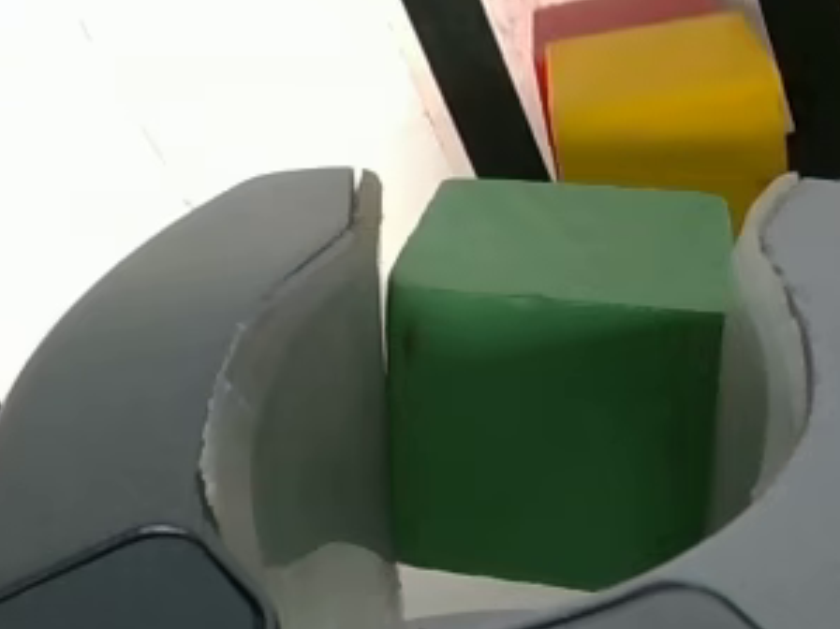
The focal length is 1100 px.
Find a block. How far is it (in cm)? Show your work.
Position in the image: (661, 105)
Opposite edges: (556, 133), (788, 117)
Apparent size = sqrt((788 - 556)^2 + (133 - 117)^2) = 233 px
Physical size: about 4.0 cm
Distance from the camera = focal length * physical size / apparent size = 1100 * 4.0 / 233 = 18.9 cm
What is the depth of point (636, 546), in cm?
12.2
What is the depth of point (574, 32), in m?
0.258
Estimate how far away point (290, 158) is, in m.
0.295
